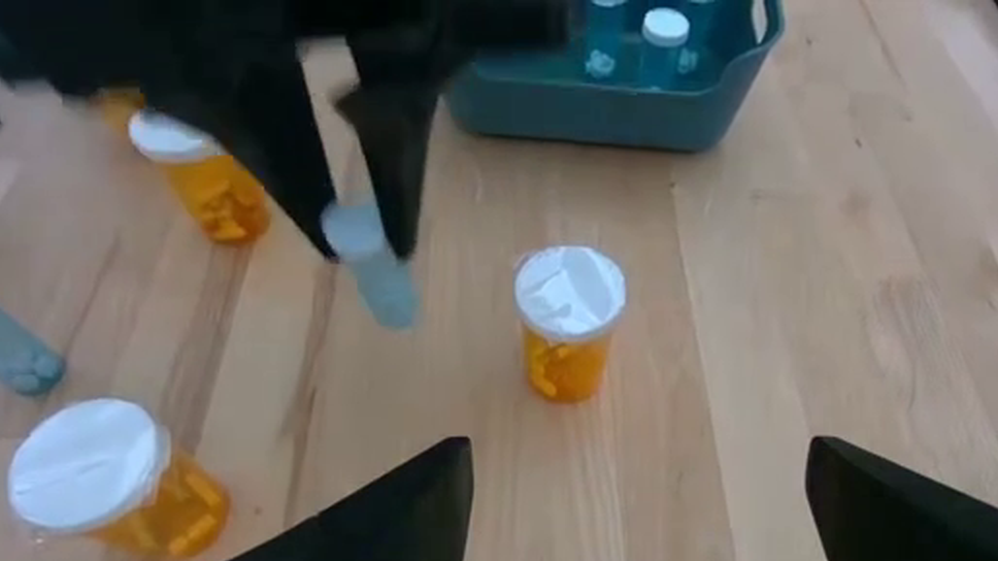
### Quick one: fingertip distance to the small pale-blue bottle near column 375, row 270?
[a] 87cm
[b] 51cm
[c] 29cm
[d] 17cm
[d] 17cm

